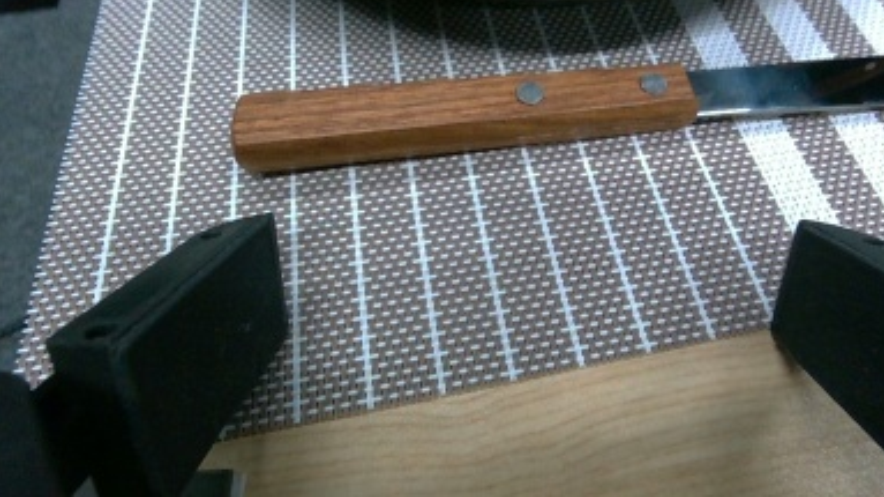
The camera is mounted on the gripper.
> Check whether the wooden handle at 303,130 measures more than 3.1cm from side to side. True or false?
false
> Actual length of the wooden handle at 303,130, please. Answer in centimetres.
~9.5cm
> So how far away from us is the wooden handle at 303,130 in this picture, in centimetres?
~9.8cm
